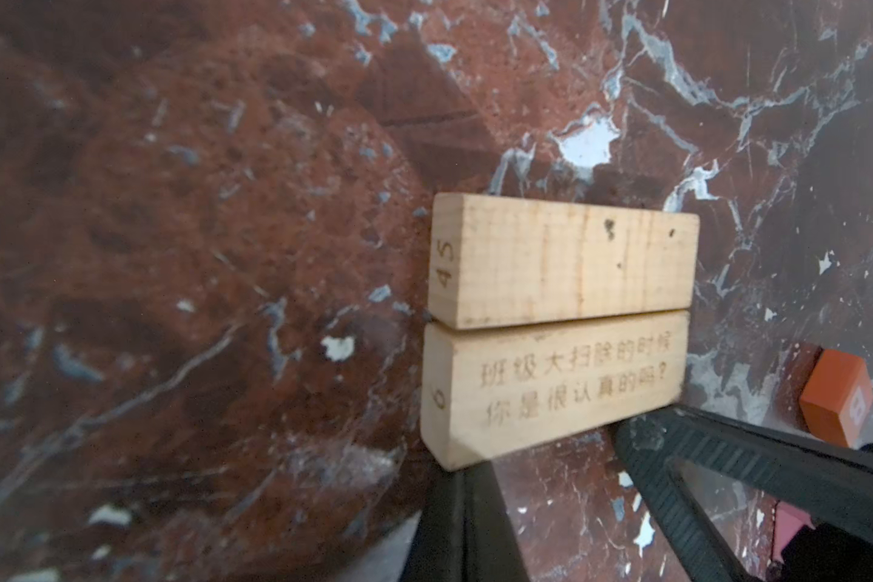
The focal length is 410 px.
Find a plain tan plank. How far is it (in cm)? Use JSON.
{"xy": [529, 261], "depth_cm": 8.6}
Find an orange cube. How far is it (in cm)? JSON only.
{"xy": [836, 397], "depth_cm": 18.0}
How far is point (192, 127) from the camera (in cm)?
6.8
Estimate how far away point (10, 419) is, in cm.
6.0
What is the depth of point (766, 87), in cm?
15.1
